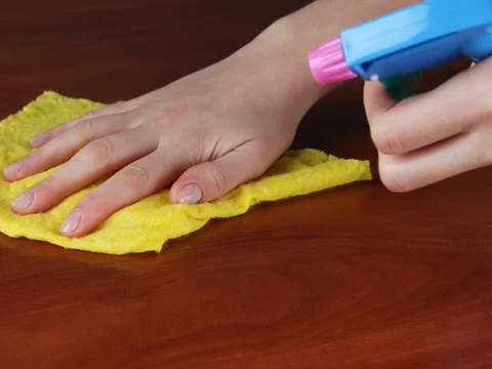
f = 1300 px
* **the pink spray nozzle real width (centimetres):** 2
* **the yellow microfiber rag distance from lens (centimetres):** 82
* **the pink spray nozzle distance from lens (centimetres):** 64
